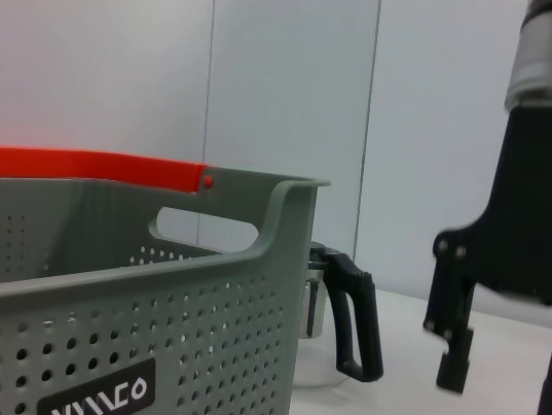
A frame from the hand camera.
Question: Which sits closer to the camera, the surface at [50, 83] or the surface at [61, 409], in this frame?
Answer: surface at [61, 409]

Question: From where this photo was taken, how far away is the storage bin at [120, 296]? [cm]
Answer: 25.8

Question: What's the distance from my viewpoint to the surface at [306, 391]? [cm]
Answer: 55.8

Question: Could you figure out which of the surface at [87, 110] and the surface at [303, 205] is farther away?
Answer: surface at [87, 110]

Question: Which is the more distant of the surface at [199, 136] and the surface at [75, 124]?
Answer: surface at [199, 136]

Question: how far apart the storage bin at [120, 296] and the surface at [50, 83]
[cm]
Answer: 31.1

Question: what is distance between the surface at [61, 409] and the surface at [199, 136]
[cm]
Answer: 44.6

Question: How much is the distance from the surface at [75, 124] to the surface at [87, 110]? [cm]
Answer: 1.8

